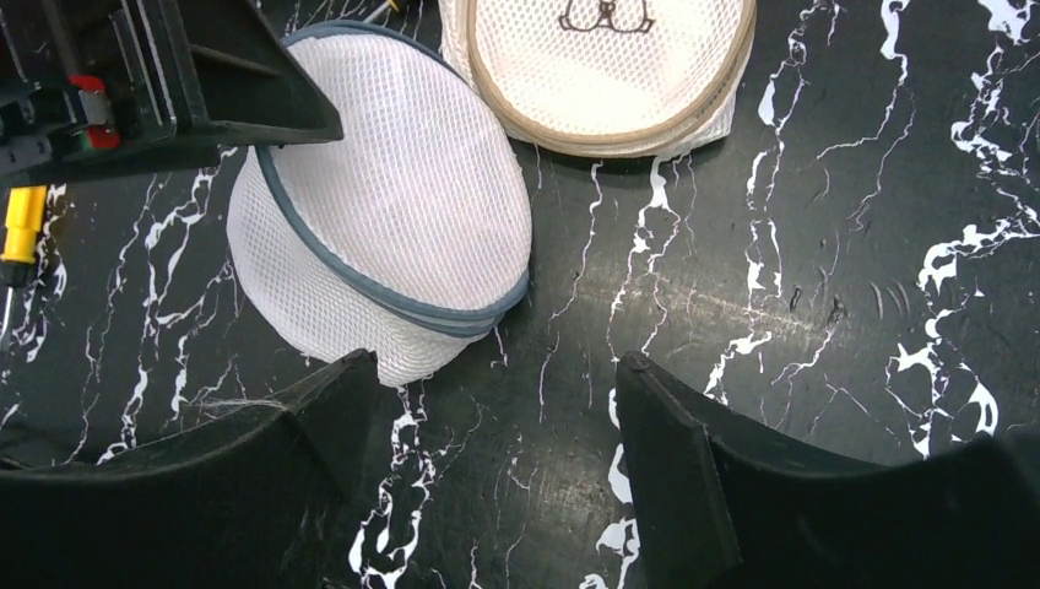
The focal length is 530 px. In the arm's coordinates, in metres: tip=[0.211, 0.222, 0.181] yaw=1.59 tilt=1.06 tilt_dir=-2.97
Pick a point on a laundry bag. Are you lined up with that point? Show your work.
Laundry bag: at (380, 217)
Where the gripper would land if lowered vertically: (578, 375)
Error right in the picture: about -0.079 m
Error up in the picture: about 0.073 m
Picture right, in the arm's axes = (cos(yaw), sin(yaw)) = (cos(1.59), sin(1.59)) = (-0.019, 1.000)
Picture up, in the arm's axes = (-sin(yaw), cos(yaw)) = (-1.000, -0.019)
Move = error right * picture right + error up * picture up = -0.079 * (-0.019, 1.000) + 0.073 * (-1.000, -0.019) = (-0.071, -0.080) m
Target = tip + move = (0.211, 0.222) + (-0.071, -0.080) = (0.140, 0.142) m
Length of the move = sqrt((-0.071)^2 + (-0.080)^2) = 0.107 m
Lined up (within 0.02 m)? 0.107 >= 0.02, so no
